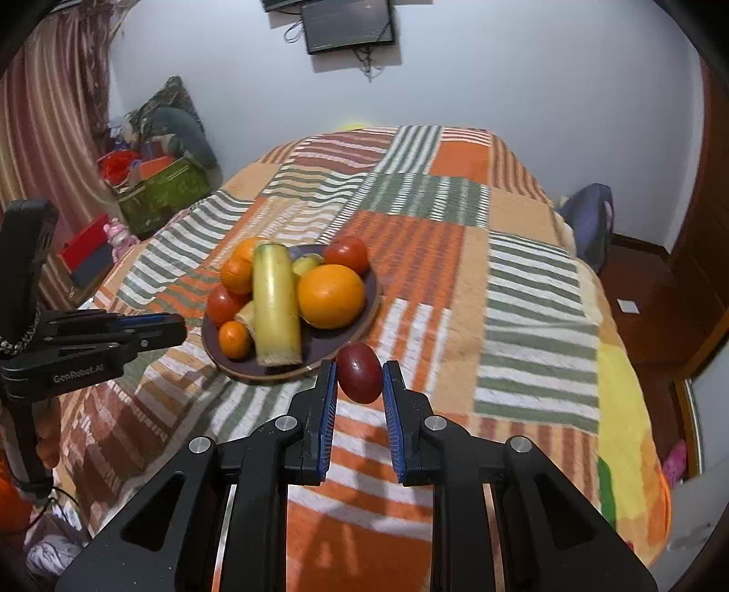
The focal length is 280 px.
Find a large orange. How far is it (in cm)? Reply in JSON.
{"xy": [330, 290], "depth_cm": 23.8}
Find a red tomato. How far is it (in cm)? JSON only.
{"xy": [347, 251], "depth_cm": 27.8}
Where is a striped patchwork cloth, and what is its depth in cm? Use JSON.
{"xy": [492, 319], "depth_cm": 24.8}
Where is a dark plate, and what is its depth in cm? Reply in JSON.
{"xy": [320, 344], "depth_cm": 25.0}
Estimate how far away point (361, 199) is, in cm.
45.0
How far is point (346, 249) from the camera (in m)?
0.279
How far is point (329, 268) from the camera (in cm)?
25.2
